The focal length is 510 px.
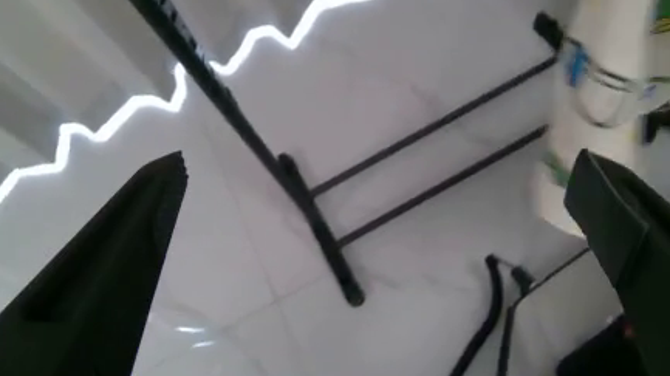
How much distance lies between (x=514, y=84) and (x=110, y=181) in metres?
1.01

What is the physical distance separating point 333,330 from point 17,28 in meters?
0.92

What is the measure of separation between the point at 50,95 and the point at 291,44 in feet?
2.00

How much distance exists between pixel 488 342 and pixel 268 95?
77.3cm

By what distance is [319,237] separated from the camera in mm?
1071

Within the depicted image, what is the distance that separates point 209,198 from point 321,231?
0.977ft

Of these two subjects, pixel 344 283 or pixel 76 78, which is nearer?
pixel 344 283

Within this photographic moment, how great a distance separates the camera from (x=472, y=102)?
3.842ft

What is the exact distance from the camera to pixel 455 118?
3.823 feet

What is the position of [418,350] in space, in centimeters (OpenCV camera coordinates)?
(16.1, 31.5, 97.4)

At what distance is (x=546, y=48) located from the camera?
1.19m

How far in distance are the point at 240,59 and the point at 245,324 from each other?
2.251 feet

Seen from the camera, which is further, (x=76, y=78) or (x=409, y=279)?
(x=76, y=78)

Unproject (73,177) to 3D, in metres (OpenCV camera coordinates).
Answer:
(-0.673, -0.027, 1.290)

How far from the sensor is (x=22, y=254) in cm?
123.7

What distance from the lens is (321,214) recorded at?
3.696 ft

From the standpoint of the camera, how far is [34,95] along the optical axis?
3.981 feet

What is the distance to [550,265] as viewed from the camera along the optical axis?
995 millimetres

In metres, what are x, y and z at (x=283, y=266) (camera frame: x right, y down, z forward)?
(-0.110, 0.172, 1.093)

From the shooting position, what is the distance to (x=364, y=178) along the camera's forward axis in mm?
1147
